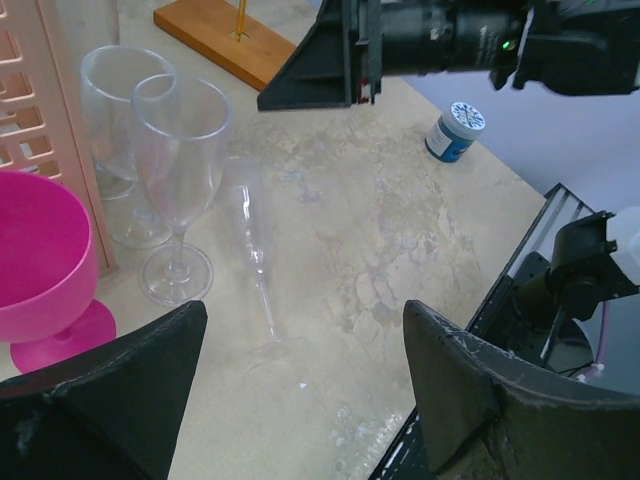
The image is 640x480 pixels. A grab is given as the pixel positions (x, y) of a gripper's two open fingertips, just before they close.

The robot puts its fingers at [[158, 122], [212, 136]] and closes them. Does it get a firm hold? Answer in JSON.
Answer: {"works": false, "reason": "too_narrow"}

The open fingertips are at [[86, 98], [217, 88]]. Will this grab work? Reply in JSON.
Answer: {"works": false, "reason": "misses"}

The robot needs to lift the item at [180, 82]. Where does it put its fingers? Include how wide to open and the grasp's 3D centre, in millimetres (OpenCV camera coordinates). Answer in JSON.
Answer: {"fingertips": [[112, 135], [243, 149]], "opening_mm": 76, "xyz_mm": [-88, -62, 238]}

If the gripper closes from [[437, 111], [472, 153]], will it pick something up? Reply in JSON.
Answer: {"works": true}

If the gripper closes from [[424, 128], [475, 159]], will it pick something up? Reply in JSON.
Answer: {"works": false, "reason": "slips"}

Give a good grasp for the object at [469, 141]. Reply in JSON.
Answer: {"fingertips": [[433, 114], [478, 147]]}

